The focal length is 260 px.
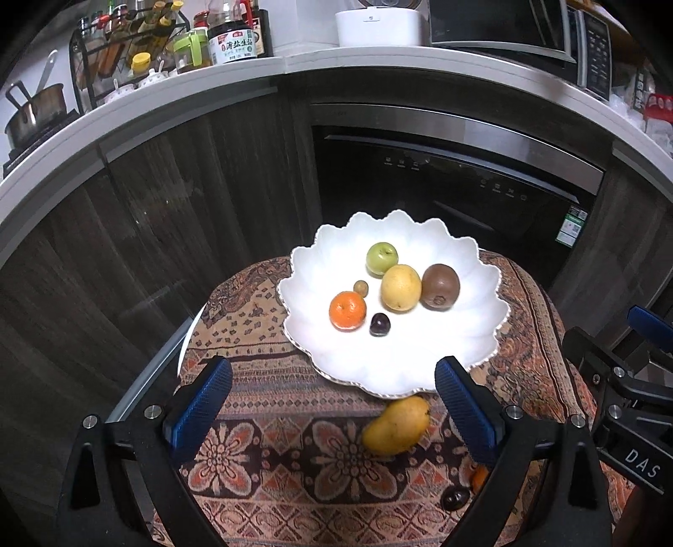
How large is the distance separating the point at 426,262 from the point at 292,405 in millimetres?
277

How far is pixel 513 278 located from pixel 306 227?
20.42 inches

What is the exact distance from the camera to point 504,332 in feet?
1.00

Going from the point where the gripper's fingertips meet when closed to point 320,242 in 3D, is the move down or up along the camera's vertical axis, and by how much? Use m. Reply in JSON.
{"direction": "up", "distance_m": 0.098}

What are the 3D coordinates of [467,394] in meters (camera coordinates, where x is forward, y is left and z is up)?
(0.077, -0.048, -0.039)

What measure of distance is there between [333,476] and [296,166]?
23.42 inches

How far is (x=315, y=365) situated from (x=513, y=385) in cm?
25.0

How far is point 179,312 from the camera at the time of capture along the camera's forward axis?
40.7 centimetres

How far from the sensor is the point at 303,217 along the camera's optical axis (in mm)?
663

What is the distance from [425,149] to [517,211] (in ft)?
0.69

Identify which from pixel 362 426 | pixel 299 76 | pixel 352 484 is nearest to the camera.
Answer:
pixel 352 484

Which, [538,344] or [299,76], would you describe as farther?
[299,76]

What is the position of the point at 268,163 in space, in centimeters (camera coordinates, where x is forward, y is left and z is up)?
(48.3, 13.3, 25.2)

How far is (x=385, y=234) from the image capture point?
1.292 ft

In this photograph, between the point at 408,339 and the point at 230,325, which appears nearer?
the point at 408,339

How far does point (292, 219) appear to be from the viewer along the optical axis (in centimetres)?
62.6

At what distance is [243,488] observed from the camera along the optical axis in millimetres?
201

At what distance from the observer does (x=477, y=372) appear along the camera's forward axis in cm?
27.5

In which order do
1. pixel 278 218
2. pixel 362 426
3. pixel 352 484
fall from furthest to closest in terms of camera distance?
pixel 278 218 > pixel 362 426 > pixel 352 484

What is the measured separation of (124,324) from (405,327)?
421 mm

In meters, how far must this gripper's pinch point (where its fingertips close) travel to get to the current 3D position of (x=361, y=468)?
0.18

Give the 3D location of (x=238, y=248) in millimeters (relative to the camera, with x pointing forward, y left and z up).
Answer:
(495, 191, 74)

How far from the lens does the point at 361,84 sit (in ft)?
1.20

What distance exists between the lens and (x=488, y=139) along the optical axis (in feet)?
1.07

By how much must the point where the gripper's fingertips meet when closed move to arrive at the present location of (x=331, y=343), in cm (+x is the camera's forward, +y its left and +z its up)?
(17.9, 0.2, -3.5)

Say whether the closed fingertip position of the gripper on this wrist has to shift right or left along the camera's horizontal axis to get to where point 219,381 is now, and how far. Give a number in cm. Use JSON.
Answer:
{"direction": "left", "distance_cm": 4.6}
